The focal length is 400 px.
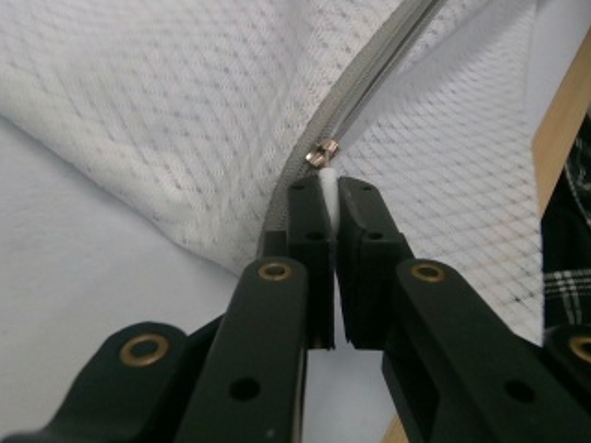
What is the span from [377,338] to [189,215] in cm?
7.0

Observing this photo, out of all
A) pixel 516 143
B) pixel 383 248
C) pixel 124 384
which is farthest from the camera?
pixel 516 143

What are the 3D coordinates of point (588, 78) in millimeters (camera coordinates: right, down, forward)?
(195, -95, 262)

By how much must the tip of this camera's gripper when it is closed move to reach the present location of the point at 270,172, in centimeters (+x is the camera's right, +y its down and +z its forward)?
(-1.9, -1.8, 1.7)

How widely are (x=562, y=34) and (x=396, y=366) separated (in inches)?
11.46

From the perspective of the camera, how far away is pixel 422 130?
0.18 meters

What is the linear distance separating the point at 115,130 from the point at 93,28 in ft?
0.18

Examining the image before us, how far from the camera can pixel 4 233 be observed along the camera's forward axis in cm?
12.2

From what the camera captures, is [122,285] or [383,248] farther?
[122,285]

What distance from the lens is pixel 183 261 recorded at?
0.13 m

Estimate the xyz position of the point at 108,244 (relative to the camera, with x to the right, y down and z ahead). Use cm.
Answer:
(-6.1, 0.7, 13.0)

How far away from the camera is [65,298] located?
12.1 centimetres

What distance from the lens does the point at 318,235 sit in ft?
0.29

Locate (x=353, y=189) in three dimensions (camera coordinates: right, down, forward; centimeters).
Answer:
(1.6, -0.9, 10.7)

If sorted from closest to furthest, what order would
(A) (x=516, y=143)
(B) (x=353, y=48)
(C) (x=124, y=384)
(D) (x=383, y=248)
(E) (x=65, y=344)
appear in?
(C) (x=124, y=384)
(D) (x=383, y=248)
(E) (x=65, y=344)
(B) (x=353, y=48)
(A) (x=516, y=143)

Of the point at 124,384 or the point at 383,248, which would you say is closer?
the point at 124,384

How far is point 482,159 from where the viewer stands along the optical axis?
0.581 feet

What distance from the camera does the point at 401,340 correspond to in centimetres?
7.7

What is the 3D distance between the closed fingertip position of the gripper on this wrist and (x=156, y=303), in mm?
63

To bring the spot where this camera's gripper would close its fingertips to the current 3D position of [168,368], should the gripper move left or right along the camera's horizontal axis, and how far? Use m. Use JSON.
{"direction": "left", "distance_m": 0.029}

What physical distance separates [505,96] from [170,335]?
203 mm

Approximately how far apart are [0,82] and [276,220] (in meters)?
0.11

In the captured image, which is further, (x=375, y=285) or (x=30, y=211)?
(x=30, y=211)

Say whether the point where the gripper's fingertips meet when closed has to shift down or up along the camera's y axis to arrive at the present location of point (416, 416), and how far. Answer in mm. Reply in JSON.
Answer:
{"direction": "down", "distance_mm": 32}

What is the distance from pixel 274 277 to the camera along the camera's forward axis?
0.247 feet

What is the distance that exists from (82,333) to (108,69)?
9.2 centimetres

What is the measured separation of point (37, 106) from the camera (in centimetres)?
13.8
